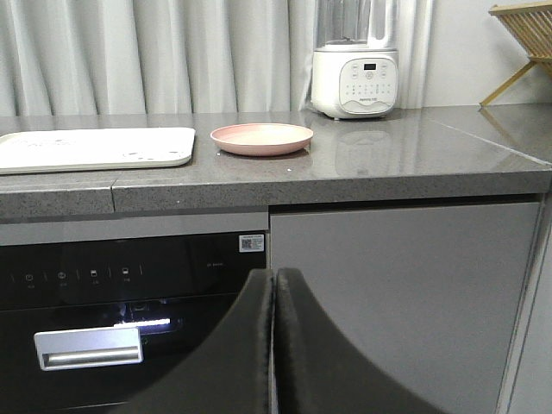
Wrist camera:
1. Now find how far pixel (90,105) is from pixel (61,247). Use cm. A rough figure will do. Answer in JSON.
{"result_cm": 65}
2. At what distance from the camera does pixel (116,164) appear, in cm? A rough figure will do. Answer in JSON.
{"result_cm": 69}
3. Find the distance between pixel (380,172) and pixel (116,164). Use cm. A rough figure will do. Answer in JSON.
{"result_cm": 42}
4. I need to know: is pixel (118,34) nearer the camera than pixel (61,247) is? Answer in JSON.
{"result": false}
